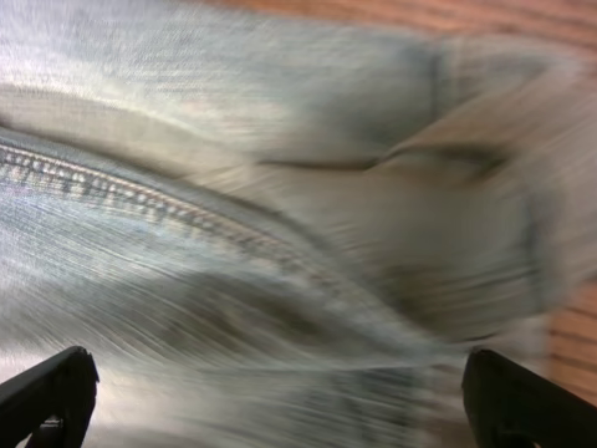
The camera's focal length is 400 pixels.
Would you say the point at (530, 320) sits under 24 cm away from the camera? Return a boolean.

true

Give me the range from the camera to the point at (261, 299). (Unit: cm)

15.4 cm

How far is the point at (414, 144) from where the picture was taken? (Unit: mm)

137 mm

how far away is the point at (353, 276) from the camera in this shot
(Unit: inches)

5.8 in

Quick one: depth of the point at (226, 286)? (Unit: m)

0.157 m

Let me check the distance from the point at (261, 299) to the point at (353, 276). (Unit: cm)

3.6 cm

